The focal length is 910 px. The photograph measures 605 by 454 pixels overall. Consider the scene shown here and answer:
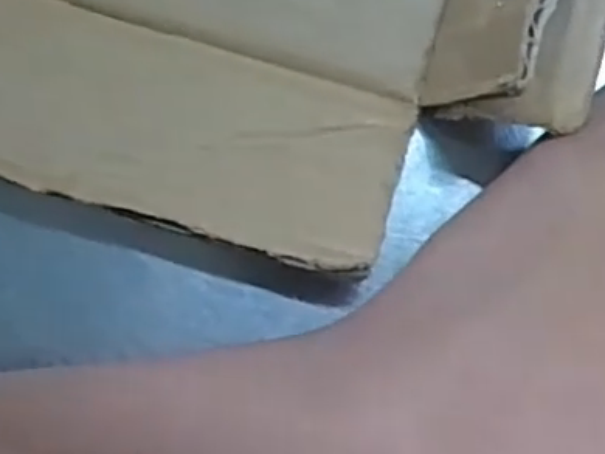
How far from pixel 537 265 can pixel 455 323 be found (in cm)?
1.4

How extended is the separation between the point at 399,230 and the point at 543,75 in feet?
0.12

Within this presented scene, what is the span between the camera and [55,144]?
0.525 ft

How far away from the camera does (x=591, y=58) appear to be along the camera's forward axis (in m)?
0.14

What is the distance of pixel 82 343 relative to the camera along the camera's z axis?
145 millimetres

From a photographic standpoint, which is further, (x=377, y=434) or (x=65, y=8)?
(x=65, y=8)

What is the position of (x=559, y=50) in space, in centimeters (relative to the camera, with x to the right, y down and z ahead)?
(4.1, -2.8, 14.1)

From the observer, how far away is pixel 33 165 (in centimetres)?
15.7

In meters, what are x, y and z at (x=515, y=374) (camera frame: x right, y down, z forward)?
(0.026, 0.018, 0.112)

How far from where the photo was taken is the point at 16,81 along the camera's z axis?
6.44 inches

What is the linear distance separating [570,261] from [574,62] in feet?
0.12

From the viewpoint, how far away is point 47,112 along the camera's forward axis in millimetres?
163

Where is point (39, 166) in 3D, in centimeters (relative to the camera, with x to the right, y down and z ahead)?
(-4.5, -1.0, 15.7)

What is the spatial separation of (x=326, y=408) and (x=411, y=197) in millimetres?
54

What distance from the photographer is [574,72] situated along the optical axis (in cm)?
14.1

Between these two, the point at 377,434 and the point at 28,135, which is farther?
the point at 28,135

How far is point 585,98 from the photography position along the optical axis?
0.14m

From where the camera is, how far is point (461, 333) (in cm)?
11.9

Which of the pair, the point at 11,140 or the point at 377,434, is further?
the point at 11,140
